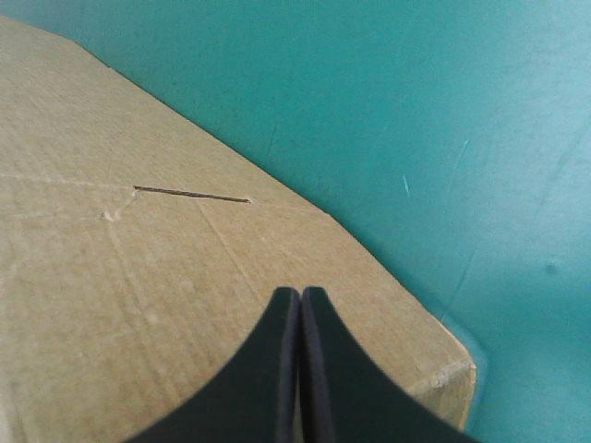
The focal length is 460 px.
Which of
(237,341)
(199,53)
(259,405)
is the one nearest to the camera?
(259,405)

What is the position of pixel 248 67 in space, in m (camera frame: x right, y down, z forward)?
(-0.031, -0.090, 0.310)

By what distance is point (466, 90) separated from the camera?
0.22 meters

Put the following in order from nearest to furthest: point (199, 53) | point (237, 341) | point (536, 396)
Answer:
point (237, 341) < point (536, 396) < point (199, 53)

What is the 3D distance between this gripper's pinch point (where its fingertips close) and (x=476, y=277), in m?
0.12

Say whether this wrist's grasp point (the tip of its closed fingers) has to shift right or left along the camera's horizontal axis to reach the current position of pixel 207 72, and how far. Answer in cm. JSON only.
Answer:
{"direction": "left", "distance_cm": 6.5}

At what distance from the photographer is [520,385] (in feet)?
0.65

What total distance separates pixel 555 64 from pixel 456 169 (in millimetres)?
60

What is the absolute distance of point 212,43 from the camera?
334mm

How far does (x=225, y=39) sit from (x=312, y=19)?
0.08 meters

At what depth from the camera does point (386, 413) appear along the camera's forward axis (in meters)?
0.07

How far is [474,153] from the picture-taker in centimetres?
21.7

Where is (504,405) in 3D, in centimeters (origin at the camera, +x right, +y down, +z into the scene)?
(9.2, 9.0, 20.1)

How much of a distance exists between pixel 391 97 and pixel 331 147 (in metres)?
0.04

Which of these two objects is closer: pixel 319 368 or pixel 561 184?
pixel 319 368

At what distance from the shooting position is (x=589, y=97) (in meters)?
0.19

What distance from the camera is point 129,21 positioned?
40.1cm

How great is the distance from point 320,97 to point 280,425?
9.04 inches

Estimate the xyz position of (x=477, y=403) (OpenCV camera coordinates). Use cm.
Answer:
(8.3, 9.2, 20.8)

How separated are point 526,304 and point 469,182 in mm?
59

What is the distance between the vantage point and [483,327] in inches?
8.25

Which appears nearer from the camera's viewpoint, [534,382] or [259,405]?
[259,405]

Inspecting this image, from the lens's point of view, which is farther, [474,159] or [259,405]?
[474,159]

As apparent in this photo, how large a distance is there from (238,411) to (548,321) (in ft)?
0.56

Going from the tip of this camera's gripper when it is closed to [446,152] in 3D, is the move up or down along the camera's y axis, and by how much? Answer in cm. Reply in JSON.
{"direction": "up", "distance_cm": 5.5}

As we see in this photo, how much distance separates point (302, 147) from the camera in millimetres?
278

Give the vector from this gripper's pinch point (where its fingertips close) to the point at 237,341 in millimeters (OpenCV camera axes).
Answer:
(-18, 8, 9)
